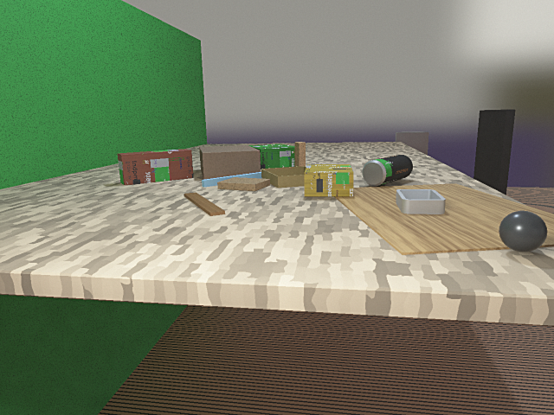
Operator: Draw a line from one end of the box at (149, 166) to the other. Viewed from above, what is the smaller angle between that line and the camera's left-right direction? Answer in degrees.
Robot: about 33°
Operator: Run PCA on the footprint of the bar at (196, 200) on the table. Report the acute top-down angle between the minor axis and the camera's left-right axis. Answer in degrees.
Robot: about 25°
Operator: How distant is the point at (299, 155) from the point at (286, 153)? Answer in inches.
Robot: about 2.1 inches
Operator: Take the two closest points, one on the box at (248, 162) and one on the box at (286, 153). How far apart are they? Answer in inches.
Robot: about 0.8 inches
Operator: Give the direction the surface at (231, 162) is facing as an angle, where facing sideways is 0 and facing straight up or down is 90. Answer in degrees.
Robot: about 0°
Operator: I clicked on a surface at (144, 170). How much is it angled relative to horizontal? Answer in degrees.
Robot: about 90°
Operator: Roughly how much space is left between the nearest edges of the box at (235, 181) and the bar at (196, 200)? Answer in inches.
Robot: about 2.7 inches
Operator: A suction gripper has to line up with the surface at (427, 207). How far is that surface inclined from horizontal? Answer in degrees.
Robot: about 90°
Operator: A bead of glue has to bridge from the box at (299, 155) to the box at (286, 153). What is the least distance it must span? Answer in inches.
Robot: about 0.6 inches
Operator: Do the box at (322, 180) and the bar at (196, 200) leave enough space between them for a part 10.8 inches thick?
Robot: no
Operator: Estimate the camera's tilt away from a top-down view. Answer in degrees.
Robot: about 77°
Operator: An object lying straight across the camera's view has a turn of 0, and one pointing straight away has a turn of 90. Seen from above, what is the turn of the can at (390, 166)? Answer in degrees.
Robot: about 48°
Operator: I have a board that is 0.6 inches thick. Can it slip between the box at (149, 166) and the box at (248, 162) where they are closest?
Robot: yes
